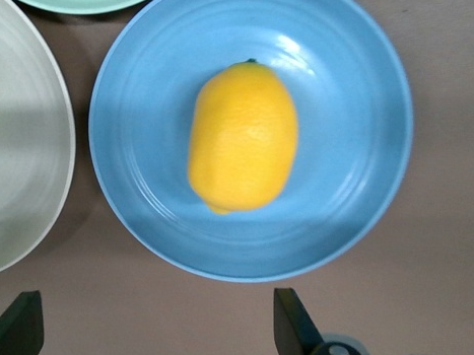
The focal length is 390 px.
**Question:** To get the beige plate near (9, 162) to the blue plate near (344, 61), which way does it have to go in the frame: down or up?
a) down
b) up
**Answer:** b) up

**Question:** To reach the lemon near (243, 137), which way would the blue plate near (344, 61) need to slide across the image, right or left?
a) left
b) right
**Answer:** a) left

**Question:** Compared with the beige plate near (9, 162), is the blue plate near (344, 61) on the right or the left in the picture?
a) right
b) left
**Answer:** a) right

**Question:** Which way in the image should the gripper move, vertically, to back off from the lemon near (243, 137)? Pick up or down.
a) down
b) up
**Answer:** a) down

